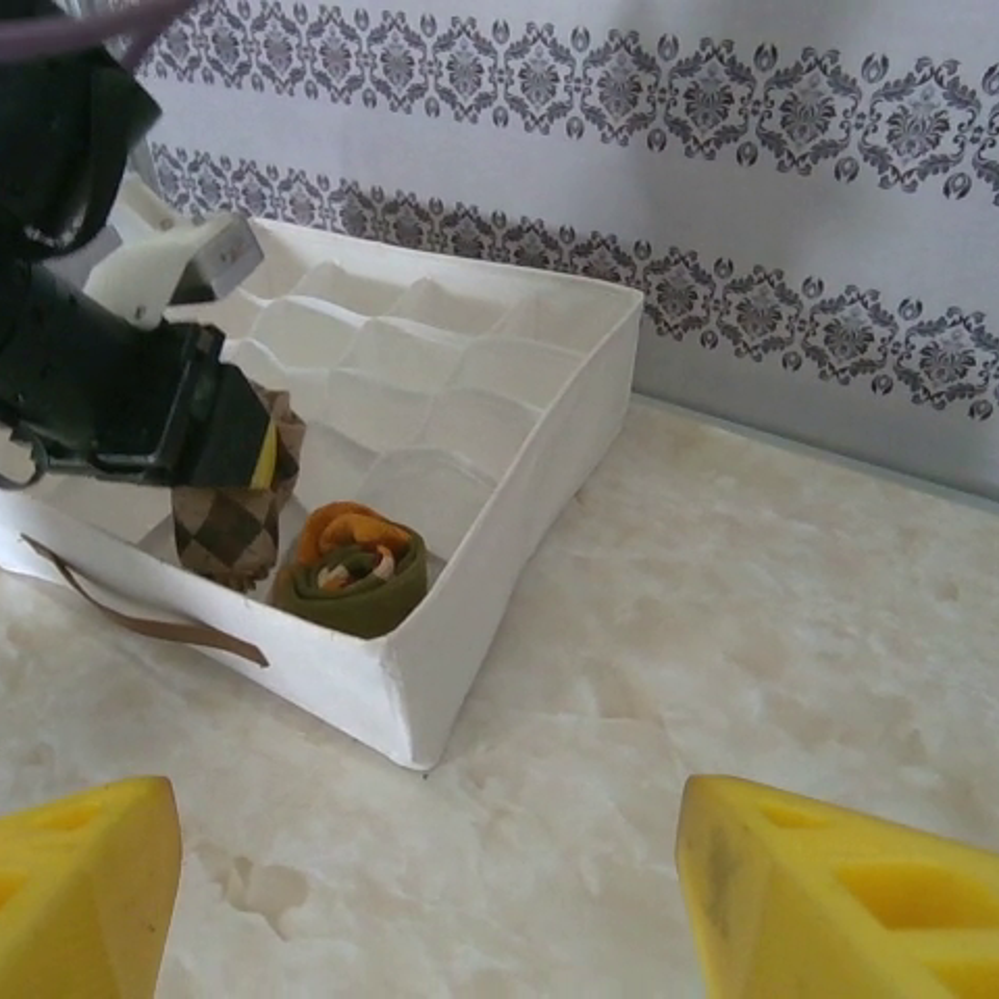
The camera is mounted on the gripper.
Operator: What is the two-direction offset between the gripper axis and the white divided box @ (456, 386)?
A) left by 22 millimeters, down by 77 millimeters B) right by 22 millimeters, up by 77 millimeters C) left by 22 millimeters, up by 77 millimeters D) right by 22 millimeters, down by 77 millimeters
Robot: D
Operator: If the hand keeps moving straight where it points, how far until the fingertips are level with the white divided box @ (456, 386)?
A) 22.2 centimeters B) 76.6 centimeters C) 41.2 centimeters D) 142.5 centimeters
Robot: C
